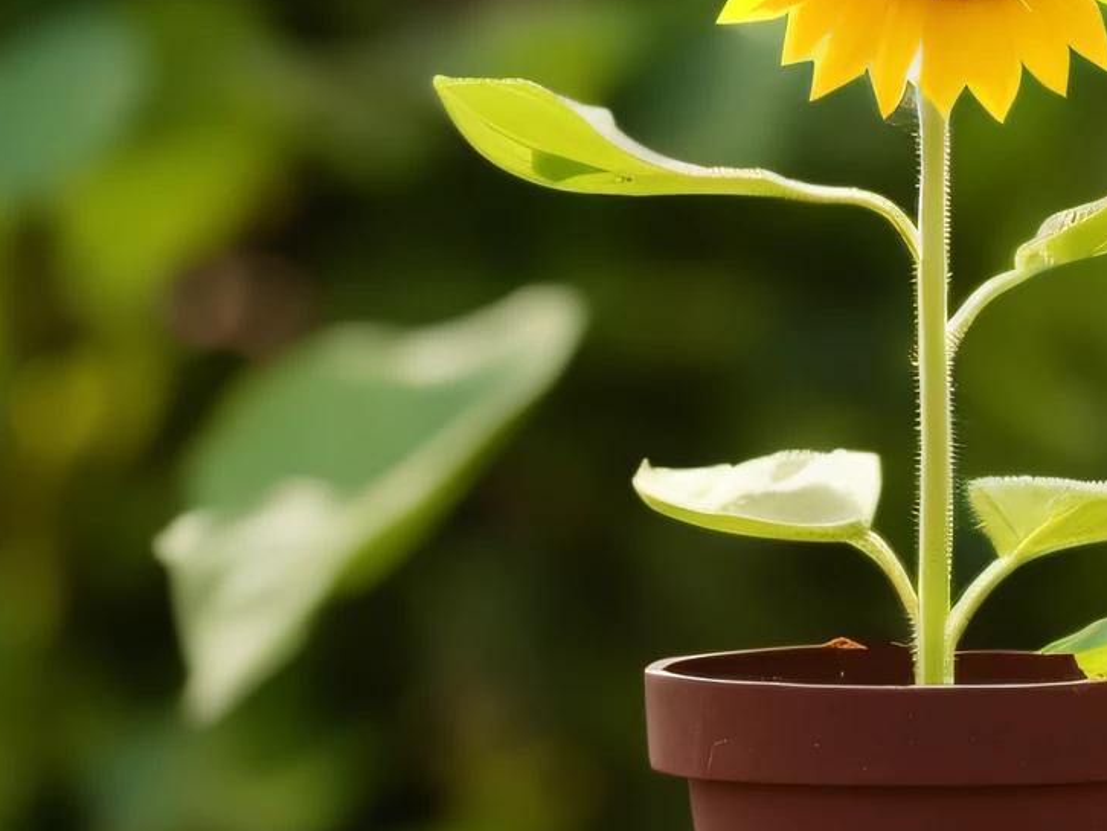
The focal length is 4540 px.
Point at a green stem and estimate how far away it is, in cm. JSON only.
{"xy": [935, 398], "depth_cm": 106.4}
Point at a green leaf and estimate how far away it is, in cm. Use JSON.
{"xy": [603, 150], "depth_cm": 105.6}
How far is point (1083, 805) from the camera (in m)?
1.040
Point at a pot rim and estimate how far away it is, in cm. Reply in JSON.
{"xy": [917, 721], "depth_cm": 103.3}
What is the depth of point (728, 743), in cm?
104.9
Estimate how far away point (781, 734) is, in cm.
104.0
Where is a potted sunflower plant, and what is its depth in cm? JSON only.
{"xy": [943, 752], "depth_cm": 103.0}
